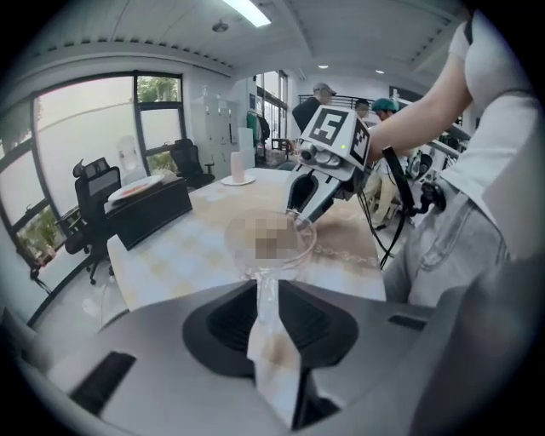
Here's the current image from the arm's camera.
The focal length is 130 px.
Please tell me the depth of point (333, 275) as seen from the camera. That's 17.0 cm.
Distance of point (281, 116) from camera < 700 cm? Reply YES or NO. YES
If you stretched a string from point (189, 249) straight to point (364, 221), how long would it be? approx 40.1 cm
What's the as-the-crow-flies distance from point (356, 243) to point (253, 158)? Straight line: 331.4 cm.
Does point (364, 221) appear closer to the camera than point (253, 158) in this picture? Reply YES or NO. YES
